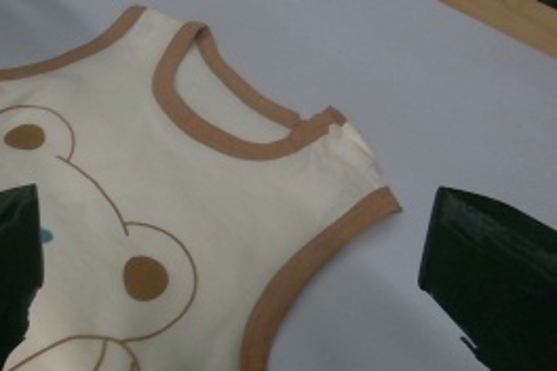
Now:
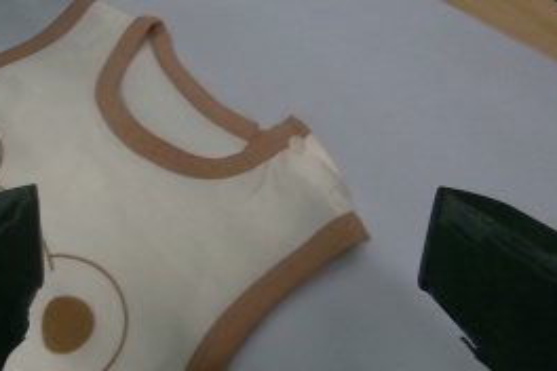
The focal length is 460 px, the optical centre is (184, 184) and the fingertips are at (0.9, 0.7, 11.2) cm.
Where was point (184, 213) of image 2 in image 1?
[239, 189]
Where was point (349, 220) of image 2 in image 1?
[384, 194]
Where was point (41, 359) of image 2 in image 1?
[126, 305]
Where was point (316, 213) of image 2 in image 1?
[356, 187]
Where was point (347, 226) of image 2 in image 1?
[382, 199]
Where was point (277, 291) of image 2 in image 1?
[324, 253]
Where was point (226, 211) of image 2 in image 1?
[276, 187]
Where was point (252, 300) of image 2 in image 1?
[303, 259]
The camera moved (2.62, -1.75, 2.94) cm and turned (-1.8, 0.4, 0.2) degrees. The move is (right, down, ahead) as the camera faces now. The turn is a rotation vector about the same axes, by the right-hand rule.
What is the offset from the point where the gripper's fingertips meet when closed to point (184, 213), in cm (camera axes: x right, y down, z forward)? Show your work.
Same point in image 1: (239, 189)
Lens distortion: small
Without the rotation = (239, 189) rotated by (1.8, -0.4, -0.2) degrees = (236, 174)
Parallax in x = 236 - 184 = 52 px
Pixels from centre = 236 - 184 = 52 px
Depth = (focal length * move right - pixels from centre * move ahead) / parallax = (460 * 2.62 - 52 * 2.94) / 52 = (1205.2 - 152.88) / 52 = 1052.32 / 52 = 20.2 cm
Right of the camera = (x - centre x) * depth / focal length = (184 - 184) * 20.2 / 460 = 0.0 cm
Down from the camera = (y - centre y) * depth / focal length = (213 - 184) * 20.2 / 460 = 1.3 cm
Offset = (right, down, depth) - fingertips = (0.0, 1.3, 20.2) - (0.9, 0.7, 11.2) = (-0.9, 0.6, 9.0) cm
Between the fingers? no
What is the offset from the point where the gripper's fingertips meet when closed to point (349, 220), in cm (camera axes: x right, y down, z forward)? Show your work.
Same point in image 1: (384, 194)
Lens distortion: small
Without the rotation = (384, 194) rotated by (1.8, -0.4, -0.2) degrees = (380, 179)
Parallax in y = 179 - 220 = -41 px
Pixels from centre = 179 - 184 = -5 px
Depth = (focal length * move down - pixels from centre * move ahead) / parallax = (460 * (-1.75) - (-5) * 2.94) / (-41) = (-805 - (-14.7)) / (-41) = -790.3 / (-41) = 19.3 cm
Right of the camera = (x - centre x) * depth / focal length = (349 - 184) * 19.3 / 460 = 6.9 cm
Down from the camera = (y - centre y) * depth / focal length = (220 - 184) * 19.3 / 460 = 1.5 cm
Offset = (right, down, depth) - fingertips = (6.9, 1.5, 19.3) - (0.9, 0.7, 11.2) = (6.0, 0.8, 8.1) cm
Between the fingers? no
